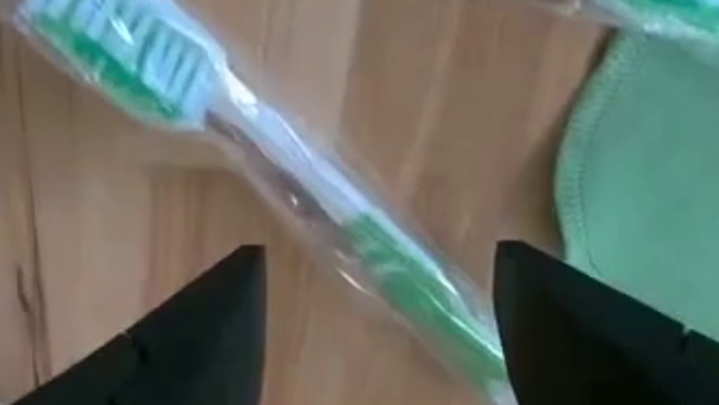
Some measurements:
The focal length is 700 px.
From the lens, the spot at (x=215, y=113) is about 4 inches away.
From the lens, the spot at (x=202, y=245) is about 5 inches away.
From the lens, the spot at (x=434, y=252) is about 5 inches away.
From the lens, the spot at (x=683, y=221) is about 5 inches away.
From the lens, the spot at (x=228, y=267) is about 4 inches away.
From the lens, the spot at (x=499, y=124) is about 5 inches away.
